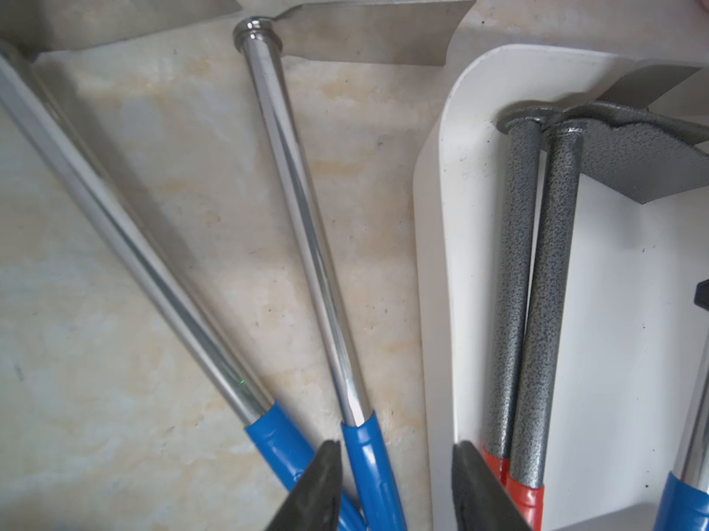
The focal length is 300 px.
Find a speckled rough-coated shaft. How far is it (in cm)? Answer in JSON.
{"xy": [539, 351], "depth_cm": 20.1}
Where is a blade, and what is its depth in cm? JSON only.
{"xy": [397, 32], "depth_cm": 18.7}
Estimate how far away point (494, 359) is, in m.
0.218
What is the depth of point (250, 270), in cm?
20.2
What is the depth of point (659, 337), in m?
0.271
